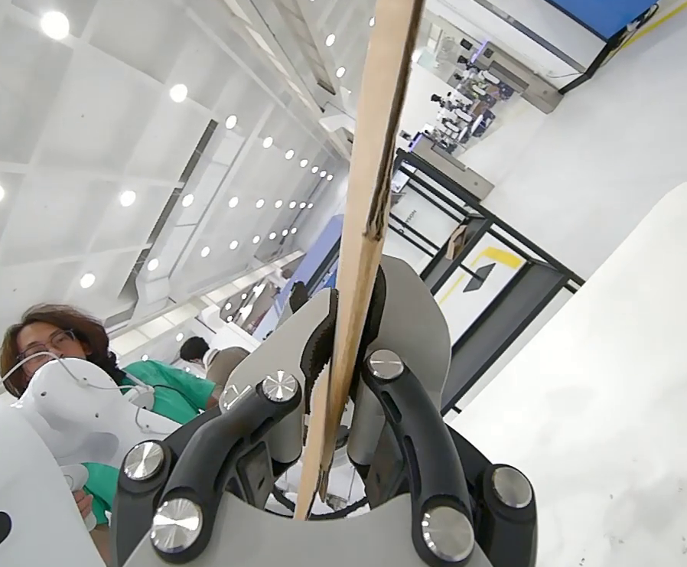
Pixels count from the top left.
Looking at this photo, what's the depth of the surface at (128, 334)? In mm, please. 5106
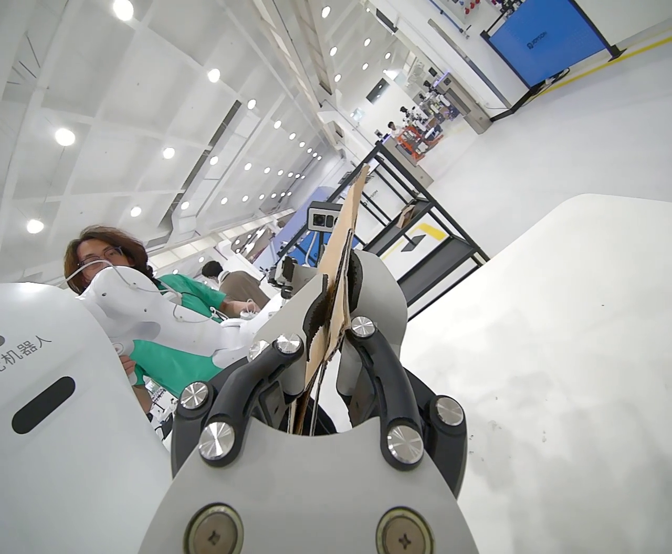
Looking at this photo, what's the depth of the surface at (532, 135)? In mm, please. 2283
